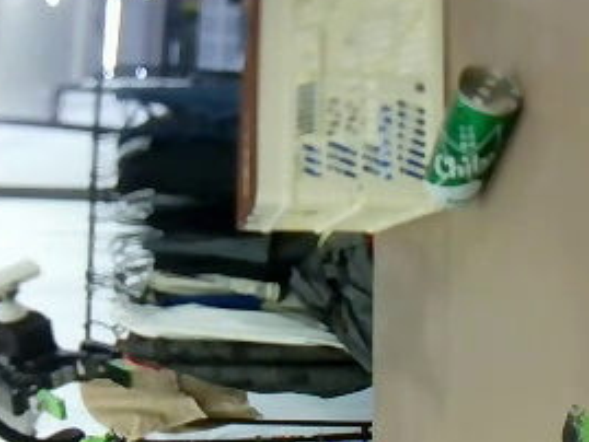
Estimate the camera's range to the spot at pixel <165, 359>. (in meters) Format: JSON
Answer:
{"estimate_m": 2.069}
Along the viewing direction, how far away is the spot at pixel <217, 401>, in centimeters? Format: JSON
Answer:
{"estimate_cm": 217.2}
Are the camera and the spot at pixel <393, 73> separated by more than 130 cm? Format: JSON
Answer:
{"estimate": false}
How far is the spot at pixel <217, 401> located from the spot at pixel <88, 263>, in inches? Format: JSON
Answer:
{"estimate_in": 23.6}
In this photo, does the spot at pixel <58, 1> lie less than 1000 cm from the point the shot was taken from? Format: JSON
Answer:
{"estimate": true}
